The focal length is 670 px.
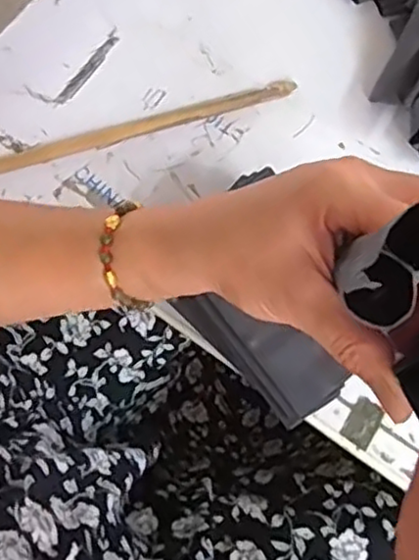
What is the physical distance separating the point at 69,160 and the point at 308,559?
369mm

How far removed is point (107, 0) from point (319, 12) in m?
0.20

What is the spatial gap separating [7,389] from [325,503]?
280mm

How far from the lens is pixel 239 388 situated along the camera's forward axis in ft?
2.85

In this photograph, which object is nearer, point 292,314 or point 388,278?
point 388,278

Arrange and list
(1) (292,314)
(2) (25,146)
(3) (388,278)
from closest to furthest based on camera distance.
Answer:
(3) (388,278), (1) (292,314), (2) (25,146)

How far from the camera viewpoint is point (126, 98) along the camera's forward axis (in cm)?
56.6

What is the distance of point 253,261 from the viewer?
0.27m

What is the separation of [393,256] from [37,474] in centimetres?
31.7

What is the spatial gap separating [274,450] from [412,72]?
41.7 centimetres

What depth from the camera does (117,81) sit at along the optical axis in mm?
571

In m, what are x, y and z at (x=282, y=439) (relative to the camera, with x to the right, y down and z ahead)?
(0.078, 0.163, 0.753)

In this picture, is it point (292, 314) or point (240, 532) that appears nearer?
point (292, 314)

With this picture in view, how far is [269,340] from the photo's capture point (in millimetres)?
462

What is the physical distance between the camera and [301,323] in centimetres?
27.1

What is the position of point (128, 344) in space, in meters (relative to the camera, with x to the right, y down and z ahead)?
(-0.070, 0.052, 0.602)

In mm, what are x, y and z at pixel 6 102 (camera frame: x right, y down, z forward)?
(-178, -155, 568)

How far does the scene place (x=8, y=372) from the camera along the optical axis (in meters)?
0.50

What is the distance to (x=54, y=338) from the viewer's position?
22.43 inches

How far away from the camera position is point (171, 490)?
620 mm

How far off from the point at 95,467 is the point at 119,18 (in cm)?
37.6

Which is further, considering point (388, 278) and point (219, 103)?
point (219, 103)

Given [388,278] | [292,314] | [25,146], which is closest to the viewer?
[388,278]
